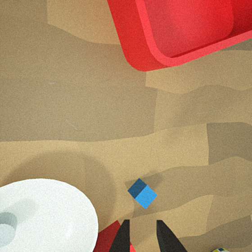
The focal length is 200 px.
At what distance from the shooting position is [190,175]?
0.249 metres

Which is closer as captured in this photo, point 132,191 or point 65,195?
point 65,195

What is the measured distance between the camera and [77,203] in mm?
183

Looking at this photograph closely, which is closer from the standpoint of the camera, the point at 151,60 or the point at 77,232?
the point at 151,60

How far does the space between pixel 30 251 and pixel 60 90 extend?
148 millimetres

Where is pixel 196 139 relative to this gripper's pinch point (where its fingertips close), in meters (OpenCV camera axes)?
(0.074, -0.052, 0.108)

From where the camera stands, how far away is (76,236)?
0.190 meters

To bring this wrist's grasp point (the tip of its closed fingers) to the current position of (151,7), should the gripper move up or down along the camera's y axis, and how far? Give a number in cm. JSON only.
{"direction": "up", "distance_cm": 18.0}

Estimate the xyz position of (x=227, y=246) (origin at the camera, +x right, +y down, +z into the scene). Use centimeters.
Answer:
(15.0, 17.8, 29.9)

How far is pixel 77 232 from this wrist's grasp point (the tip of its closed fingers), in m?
0.085

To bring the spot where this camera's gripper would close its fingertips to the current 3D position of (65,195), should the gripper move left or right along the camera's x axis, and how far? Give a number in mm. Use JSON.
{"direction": "left", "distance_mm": 66}

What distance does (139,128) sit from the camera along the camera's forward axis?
21.1cm

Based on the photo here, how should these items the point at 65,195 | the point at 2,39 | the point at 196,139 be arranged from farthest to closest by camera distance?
the point at 196,139 > the point at 65,195 > the point at 2,39

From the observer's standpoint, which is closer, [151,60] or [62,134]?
[151,60]

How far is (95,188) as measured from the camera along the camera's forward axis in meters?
0.202

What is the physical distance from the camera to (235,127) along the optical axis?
0.873ft

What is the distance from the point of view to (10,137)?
0.545ft

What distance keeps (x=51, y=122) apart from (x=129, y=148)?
81mm

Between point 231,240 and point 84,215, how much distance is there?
0.243 meters

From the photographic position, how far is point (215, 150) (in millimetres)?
259

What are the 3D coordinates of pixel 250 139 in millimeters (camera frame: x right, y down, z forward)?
(174, 19, 282)

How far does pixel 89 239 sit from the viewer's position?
7.20 inches

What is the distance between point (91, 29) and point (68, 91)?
0.059 metres

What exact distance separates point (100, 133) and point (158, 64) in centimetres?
8.3

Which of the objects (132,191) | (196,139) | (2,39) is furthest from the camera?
(196,139)

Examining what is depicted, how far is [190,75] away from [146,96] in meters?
0.060

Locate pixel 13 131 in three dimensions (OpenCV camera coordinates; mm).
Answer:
(-93, 4, 166)
